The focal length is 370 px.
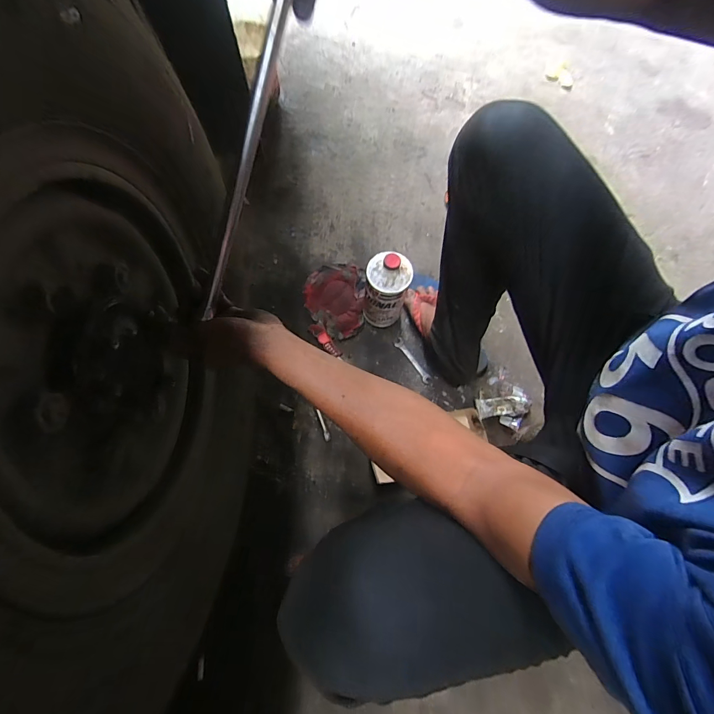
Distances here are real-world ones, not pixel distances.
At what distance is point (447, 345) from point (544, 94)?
90.9 centimetres

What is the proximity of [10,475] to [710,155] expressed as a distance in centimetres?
156.6

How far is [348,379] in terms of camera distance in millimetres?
368

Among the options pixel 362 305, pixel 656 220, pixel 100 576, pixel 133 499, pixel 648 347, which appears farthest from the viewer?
pixel 656 220

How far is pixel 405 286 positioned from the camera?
671mm

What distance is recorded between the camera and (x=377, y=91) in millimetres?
1045

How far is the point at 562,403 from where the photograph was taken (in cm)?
43.6

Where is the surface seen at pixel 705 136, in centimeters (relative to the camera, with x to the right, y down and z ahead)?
(97.5, -61.6, 102.1)

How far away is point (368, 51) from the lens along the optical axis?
108.6 centimetres

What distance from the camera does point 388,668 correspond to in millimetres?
233

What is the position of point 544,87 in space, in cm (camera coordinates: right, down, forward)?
(54.7, -78.9, 106.7)

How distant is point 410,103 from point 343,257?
1.767ft

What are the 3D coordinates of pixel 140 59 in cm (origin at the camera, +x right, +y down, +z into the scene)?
(-19.3, -26.5, 32.5)

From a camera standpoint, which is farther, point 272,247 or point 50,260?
point 272,247

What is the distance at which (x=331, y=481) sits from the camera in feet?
2.367

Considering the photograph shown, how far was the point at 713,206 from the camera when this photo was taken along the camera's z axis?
957 mm

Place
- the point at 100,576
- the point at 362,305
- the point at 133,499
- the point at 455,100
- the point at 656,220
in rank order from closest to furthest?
the point at 100,576 < the point at 133,499 < the point at 362,305 < the point at 656,220 < the point at 455,100

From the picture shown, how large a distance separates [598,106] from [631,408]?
3.982 feet

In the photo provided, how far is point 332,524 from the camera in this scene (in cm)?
68.5

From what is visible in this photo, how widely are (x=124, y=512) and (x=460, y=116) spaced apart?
117.7cm

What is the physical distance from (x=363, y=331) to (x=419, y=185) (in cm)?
44.1

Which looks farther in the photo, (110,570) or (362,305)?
(362,305)
